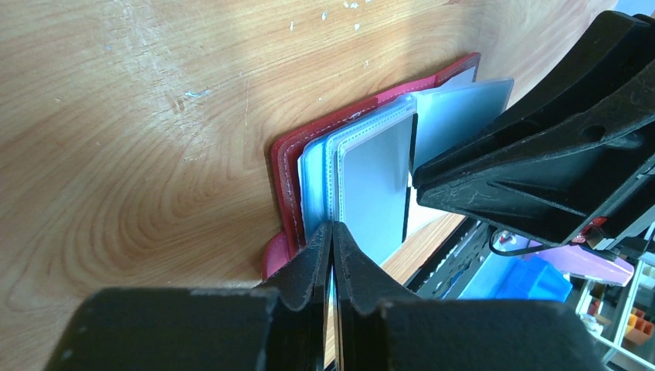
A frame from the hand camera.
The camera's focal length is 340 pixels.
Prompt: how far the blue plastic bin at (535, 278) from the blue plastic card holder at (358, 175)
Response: It comes to 0.740 metres.

